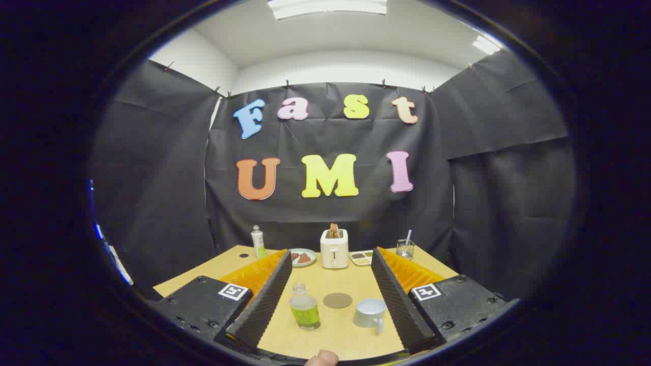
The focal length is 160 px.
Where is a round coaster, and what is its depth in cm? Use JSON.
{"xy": [337, 301], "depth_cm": 39.6}
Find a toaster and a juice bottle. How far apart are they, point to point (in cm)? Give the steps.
Toaster: pixel (334, 247), depth ≈ 65.7 cm
Juice bottle: pixel (303, 306), depth ≈ 24.1 cm
Difference in the image plane ≈ 7.6 cm
Depth difference = 65.7 − 24.1 = 41.6 cm
Total distance = √(difference in the image plane² + depth difference²) = √(7.6² + 41.6²) = 42.3 cm
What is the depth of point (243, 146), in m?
1.027
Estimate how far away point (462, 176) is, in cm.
82.5
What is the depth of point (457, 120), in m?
0.769
